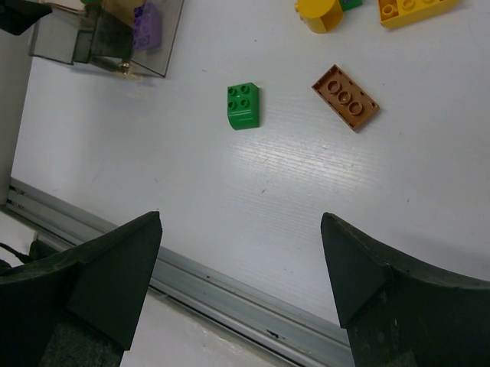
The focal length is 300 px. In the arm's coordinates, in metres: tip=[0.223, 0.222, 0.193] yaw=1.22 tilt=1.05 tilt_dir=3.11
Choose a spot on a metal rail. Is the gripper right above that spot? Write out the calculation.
Metal rail: at (230, 287)
Spot straight below the gripper: (332, 215)
Error right in the picture ≈ -0.125 m
Error up in the picture ≈ -0.087 m
Picture right, in the arm's axes = (cos(yaw), sin(yaw)) = (cos(1.22), sin(1.22)) = (0.344, 0.939)
Picture up, in the arm's axes = (-sin(yaw), cos(yaw)) = (-0.939, 0.344)
Move = error right × picture right + error up × picture up = -0.125 × (0.344, 0.939) + (-0.087) × (-0.939, 0.344) = (0.039, -0.147) m
New position = tip + move = (0.223, 0.222) + (0.039, -0.147) = (0.262, 0.075) m
Length of the move = √(0.039² + (-0.147)²) = 0.152 m
Lined up (within 0.02 m)? 0.152 ≥ 0.02, so no
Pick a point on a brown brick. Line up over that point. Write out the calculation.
Brown brick: at (345, 96)
Spot straight below the gripper: (332, 215)
Error right in the picture ≈ 0.018 m
Error up in the picture ≈ 0.116 m
Picture right, in the arm's axes = (cos(yaw), sin(yaw)) = (cos(1.22), sin(1.22)) = (0.344, 0.939)
Picture up, in the arm's axes = (-sin(yaw), cos(yaw)) = (-0.939, 0.344)
Move = error right × picture right + error up × picture up = 0.018 × (0.344, 0.939) + 0.116 × (-0.939, 0.344) = (-0.103, 0.057) m
New position = tip + move = (0.223, 0.222) + (-0.103, 0.057) = (0.120, 0.279) m
Length of the move = √((-0.103)² + 0.057²) = 0.118 m
Lined up already (within 0.02 m)? 0.118 ≥ 0.02, so no
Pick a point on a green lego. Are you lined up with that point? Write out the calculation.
Green lego: at (243, 105)
Spot straight below the gripper: (332, 215)
Error right in the picture ≈ -0.086 m
Error up in the picture ≈ 0.119 m
Picture right, in the arm's axes = (cos(yaw), sin(yaw)) = (cos(1.22), sin(1.22)) = (0.344, 0.939)
Picture up, in the arm's axes = (-sin(yaw), cos(yaw)) = (-0.939, 0.344)
Move = error right × picture right + error up × picture up = -0.086 × (0.344, 0.939) + 0.119 × (-0.939, 0.344) = (-0.141, -0.040) m
New position = tip + move = (0.223, 0.222) + (-0.141, -0.040) = (0.082, 0.182) m
Length of the move = √((-0.141)² + (-0.040)²) = 0.147 m
Lined up (within 0.02 m)? 0.147 ≥ 0.02, so no
